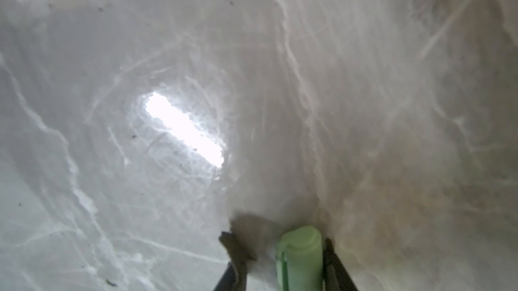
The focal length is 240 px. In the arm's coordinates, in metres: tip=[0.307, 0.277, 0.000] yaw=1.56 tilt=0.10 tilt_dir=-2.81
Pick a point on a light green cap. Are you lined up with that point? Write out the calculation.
Light green cap: pixel (301, 279)
Where the gripper would land: (281, 266)
Error right in the picture ≈ 0.007 m
Error up in the picture ≈ 0.002 m
Picture right, in the arm's axes = (cos(yaw), sin(yaw)) = (cos(1.56), sin(1.56)) = (0.011, 1.000)
Picture up, in the arm's axes = (-sin(yaw), cos(yaw)) = (-1.000, 0.011)
Move = error right * picture right + error up * picture up = 0.007 * (0.011, 1.000) + 0.002 * (-1.000, 0.011) = (-0.002, 0.007) m
Target = tip + move = (0.307, 0.277) + (-0.002, 0.007) = (0.305, 0.284) m
Distance to move = sqrt((-0.002)^2 + 0.007^2) = 0.007 m
Lined up (within 0.02 m)? 0.007 < 0.02, so yes
